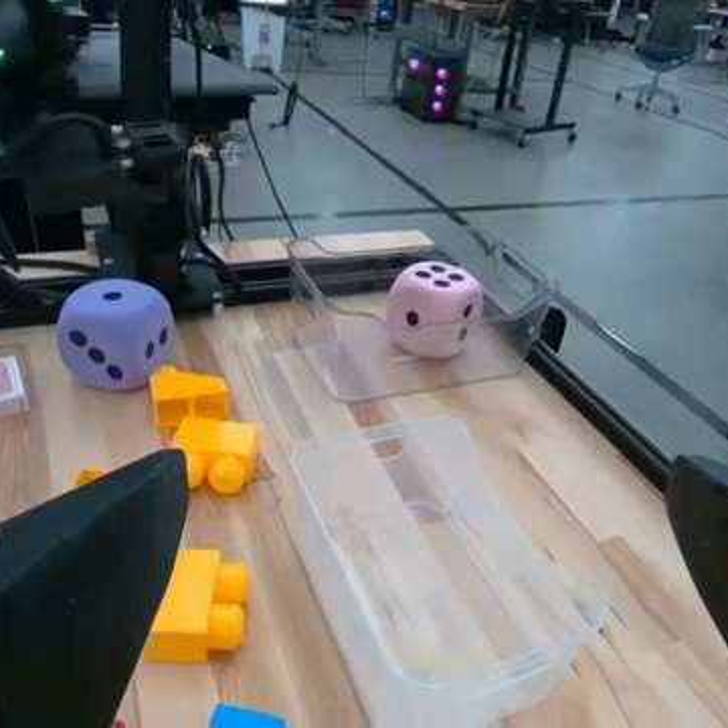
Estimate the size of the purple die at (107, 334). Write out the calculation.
Actual size: about 10.0 cm
Endpoints: (57, 334), (172, 334)
Size in the image = 172 - 57 = 115 px
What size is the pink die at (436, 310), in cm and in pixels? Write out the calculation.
Actual size: about 9.4 cm
Endpoints: (391, 288), (470, 327)
Size in the image = sqrt((470 - 391)^2 + (327 - 288)^2) = 88 px
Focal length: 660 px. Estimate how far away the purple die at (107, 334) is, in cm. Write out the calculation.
Distance from the camera = focal length * actual size / size in the image = 660 * 10.0 / 115 = 57.4 cm
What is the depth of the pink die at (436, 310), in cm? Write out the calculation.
Distance from the camera = focal length * actual size / size in the image = 660 * 9.4 / 88 = 70.5 cm
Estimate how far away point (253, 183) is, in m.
3.785
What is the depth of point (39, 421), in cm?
57.1
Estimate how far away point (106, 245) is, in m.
0.790
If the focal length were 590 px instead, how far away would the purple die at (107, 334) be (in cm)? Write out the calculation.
Distance from the camera = focal length * actual size / size in the image = 590 * 10.0 / 115 = 51.3 cm
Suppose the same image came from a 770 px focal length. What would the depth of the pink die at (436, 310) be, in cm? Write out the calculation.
Distance from the camera = focal length * actual size / size in the image = 770 * 9.4 / 88 = 82.2 cm
